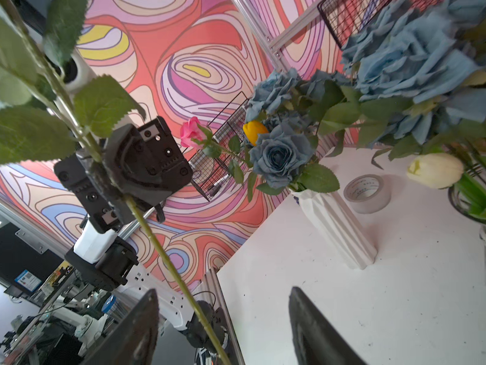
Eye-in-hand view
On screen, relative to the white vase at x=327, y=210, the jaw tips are lower.
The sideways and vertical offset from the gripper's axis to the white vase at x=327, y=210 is 20.5 centimetres to the right and 14.6 centimetres down.
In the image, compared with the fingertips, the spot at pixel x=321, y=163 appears higher.
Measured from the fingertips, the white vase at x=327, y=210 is 38.2 centimetres away.
